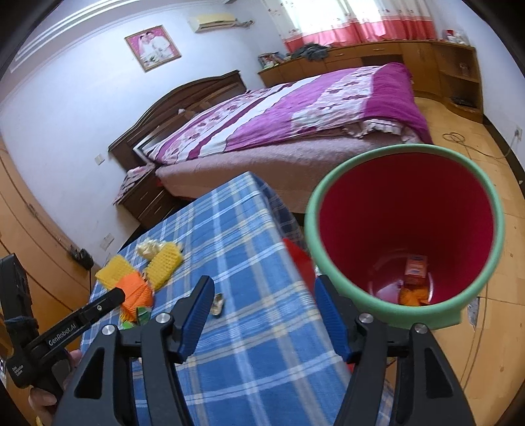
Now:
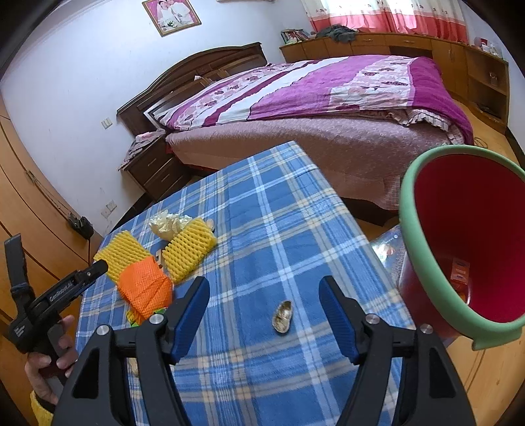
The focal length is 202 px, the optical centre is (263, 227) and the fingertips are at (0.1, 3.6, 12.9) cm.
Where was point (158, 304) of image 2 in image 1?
[141, 304]
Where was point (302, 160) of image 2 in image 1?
[249, 188]
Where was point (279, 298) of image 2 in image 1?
[217, 292]
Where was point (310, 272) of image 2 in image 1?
[240, 273]
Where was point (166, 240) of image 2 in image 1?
[149, 259]
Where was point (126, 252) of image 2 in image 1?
[120, 271]
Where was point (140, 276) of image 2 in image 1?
[128, 286]
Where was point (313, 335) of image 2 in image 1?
[237, 317]
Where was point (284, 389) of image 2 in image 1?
[215, 357]
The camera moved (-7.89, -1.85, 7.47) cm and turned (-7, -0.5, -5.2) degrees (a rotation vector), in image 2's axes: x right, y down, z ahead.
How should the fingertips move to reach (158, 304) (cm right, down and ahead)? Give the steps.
Same point in image 1: (141, 304)
Lens distortion: too large to triangulate
Depth ≈ 19.8 cm
Right of the camera ≈ -12.0 cm
Down from the camera ≈ 8.9 cm
Offset = (right, down, depth) − fingertips = (-12.0, 8.9, 19.8) − (0.1, 3.6, 12.9) = (-12.1, 5.3, 6.9) cm
If I closed now, would that point be between the fingertips? no
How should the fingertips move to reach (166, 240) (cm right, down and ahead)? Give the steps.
Same point in image 1: (149, 259)
Lens distortion: too large to triangulate
Depth ≈ 29.1 cm
Right of the camera ≈ -15.2 cm
Down from the camera ≈ 1.9 cm
Offset = (right, down, depth) − fingertips = (-15.2, 1.9, 29.1) − (0.1, 3.6, 12.9) = (-15.3, -1.7, 16.2) cm
If I closed now, would that point be between the fingertips? no
